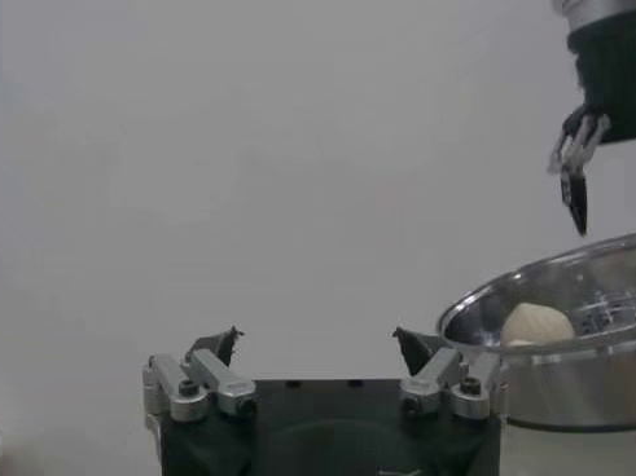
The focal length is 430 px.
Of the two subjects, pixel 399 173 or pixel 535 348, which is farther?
pixel 399 173

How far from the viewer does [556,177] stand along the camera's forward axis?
781 mm

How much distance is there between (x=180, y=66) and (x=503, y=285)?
1.904 feet

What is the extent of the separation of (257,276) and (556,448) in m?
0.460

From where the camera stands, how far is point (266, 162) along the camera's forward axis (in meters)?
0.696

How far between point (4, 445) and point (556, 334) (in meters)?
0.793

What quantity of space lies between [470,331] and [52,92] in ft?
2.293

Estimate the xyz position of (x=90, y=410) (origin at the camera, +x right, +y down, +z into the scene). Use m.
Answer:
(-0.361, 0.273, 0.649)

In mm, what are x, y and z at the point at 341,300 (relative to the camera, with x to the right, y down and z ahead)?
(38, 104, 711)

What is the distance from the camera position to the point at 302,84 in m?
0.708

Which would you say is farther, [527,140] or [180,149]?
[527,140]

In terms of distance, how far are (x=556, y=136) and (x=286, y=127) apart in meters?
0.485

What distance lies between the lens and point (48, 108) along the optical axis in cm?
64.2

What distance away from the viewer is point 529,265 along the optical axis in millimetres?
562

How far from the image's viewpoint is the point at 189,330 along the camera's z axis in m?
0.673

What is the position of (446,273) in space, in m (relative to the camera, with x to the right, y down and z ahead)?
(0.218, 0.061, 0.741)

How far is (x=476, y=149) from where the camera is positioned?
0.757 meters

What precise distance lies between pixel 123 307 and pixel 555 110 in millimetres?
819

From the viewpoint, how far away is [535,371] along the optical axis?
0.346 meters

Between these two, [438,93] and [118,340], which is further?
[438,93]

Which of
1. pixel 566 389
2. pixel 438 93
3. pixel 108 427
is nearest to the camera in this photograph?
pixel 566 389

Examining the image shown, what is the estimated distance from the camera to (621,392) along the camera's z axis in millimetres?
314

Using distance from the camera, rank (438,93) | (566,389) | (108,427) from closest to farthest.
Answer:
(566,389), (108,427), (438,93)
